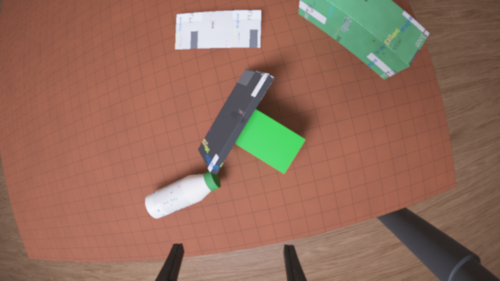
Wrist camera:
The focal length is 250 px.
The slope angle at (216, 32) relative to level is 11°.
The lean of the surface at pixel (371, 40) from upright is 0°.
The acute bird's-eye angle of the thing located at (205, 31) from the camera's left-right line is 3°.
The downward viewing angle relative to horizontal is 82°.
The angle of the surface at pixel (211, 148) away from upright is 35°.
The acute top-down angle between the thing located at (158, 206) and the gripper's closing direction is 25°.
